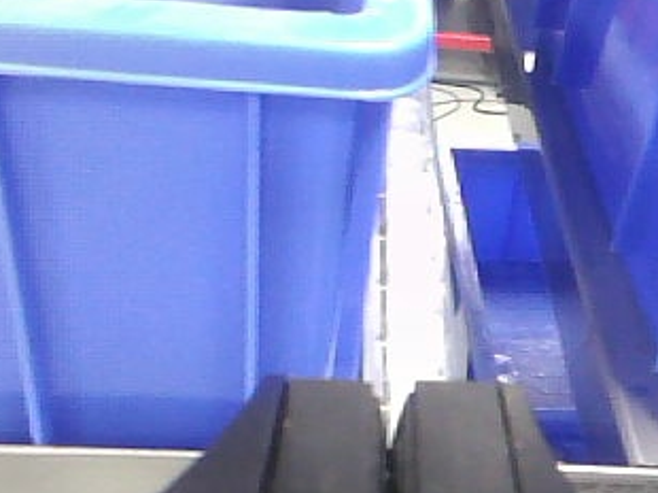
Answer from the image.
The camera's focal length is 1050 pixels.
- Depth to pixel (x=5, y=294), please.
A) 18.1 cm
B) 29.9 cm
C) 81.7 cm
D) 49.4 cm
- B) 29.9 cm
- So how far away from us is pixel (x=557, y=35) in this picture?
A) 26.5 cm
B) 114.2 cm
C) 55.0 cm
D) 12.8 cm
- C) 55.0 cm
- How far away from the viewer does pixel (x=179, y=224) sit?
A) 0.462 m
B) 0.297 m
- B) 0.297 m
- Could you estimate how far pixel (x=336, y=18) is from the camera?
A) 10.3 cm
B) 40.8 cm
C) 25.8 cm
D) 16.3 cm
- C) 25.8 cm
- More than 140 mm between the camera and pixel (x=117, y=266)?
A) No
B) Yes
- B) Yes
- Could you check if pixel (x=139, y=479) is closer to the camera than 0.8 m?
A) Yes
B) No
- A) Yes
